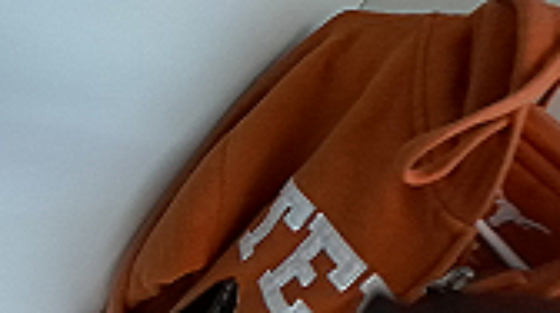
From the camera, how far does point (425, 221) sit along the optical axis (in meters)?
0.188

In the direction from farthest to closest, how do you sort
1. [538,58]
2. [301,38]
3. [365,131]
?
1. [301,38]
2. [365,131]
3. [538,58]

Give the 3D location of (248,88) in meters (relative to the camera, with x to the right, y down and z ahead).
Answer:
(-0.028, -0.079, 0.306)

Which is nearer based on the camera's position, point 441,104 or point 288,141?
point 441,104

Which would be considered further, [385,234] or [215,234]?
[215,234]

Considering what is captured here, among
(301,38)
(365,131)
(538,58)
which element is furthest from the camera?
(301,38)

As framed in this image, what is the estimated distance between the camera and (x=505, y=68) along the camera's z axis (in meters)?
0.170

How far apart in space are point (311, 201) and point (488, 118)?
0.125m

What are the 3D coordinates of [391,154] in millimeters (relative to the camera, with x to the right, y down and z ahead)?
(78, -7, 201)

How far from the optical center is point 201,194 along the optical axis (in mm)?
272

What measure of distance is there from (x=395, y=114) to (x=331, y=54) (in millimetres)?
79

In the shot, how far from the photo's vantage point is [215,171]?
0.884 ft

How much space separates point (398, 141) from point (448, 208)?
0.052 metres

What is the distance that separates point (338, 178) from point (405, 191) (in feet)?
0.158

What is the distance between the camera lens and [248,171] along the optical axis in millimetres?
268

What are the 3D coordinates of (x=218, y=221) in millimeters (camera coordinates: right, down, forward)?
(-54, 53, 278)

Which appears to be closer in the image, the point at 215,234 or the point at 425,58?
the point at 425,58

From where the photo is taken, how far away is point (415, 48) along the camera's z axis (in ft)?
0.677

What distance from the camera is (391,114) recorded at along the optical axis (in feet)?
0.682

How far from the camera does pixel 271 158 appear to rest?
0.268 metres

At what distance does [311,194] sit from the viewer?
23.4 cm
